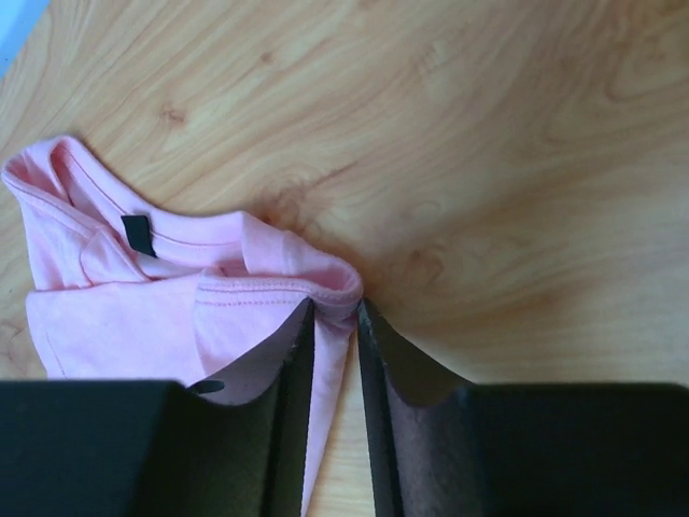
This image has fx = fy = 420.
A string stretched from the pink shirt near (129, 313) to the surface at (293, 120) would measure 13.6 cm.
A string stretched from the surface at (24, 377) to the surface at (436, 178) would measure 36.5 cm.
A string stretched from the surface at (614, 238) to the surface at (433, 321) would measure 5.7 cm.
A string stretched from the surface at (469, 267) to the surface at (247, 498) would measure 9.1 cm.
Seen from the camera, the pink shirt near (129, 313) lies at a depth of 21.3 cm.
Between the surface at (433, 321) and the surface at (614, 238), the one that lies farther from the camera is the surface at (433, 321).
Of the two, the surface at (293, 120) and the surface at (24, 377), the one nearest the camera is the surface at (293, 120).
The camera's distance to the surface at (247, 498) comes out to 6.3 cm.
